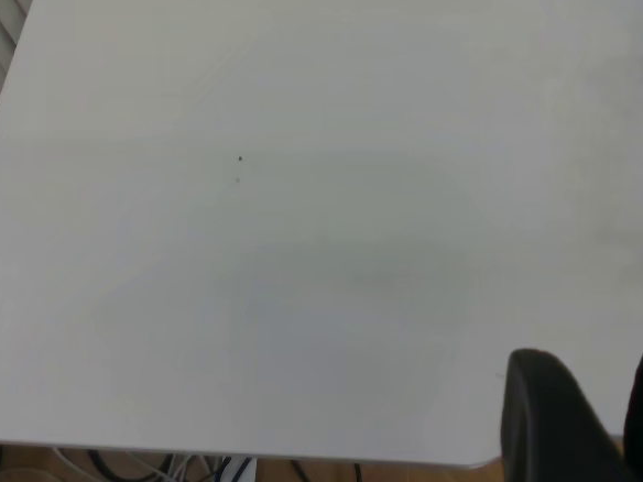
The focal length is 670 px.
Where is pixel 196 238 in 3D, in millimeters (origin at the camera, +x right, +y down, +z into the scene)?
(-97, -2, 528)

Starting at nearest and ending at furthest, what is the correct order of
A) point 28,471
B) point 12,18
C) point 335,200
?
point 335,200, point 12,18, point 28,471

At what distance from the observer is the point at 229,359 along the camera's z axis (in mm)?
482

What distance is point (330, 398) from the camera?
46.6 cm

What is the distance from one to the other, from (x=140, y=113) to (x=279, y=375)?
0.26 meters

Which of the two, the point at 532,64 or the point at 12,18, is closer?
the point at 532,64

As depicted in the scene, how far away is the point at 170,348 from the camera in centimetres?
48.8

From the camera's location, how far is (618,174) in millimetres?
538

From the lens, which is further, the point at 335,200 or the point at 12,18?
the point at 12,18

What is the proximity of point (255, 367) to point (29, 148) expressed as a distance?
0.906 feet

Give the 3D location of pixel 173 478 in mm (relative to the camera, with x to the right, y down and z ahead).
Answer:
(-260, 419, 1201)

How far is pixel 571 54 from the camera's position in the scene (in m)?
0.59

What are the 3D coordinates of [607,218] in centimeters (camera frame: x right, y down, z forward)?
(22.1, -1.7, 52.1)

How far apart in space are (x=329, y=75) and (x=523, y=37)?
178 millimetres

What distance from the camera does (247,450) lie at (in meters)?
0.45

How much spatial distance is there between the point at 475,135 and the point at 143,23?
1.054 ft

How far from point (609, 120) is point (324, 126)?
0.24 meters

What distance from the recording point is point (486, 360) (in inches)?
18.65

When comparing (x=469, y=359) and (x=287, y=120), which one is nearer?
(x=469, y=359)

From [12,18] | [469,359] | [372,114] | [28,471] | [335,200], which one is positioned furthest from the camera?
[28,471]

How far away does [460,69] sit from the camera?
0.59 metres

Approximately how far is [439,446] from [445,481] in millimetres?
749

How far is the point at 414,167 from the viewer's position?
0.55 metres
